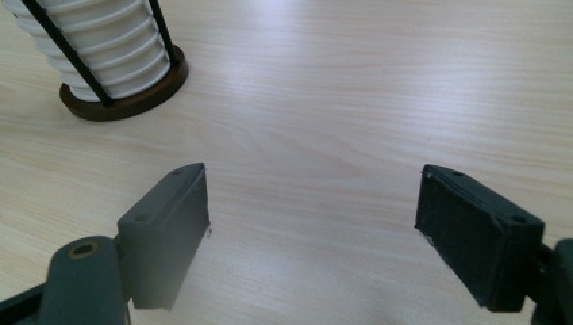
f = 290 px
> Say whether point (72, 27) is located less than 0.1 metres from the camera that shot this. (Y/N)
N
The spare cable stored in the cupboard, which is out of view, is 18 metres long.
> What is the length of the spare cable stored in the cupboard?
18 metres
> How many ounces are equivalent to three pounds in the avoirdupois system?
Three pounds are equivalent to 48 ounces.
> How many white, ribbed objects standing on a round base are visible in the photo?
Only one
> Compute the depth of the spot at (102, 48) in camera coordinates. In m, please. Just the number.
0.198
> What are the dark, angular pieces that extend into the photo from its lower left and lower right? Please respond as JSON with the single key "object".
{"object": "gripper jaws"}
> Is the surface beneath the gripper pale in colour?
Yes, it is
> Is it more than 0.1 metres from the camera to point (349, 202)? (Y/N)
Y
